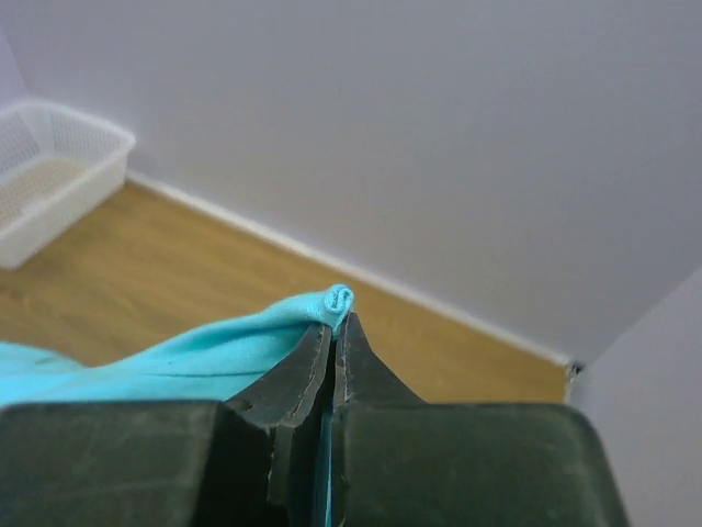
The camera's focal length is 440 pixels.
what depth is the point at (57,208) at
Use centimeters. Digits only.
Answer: 72.0
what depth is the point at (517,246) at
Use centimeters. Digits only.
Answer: 66.4
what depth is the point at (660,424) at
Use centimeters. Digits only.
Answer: 49.7
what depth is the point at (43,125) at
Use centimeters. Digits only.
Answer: 85.9
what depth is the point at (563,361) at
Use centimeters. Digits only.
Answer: 74.3
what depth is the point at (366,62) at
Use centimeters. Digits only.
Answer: 55.4
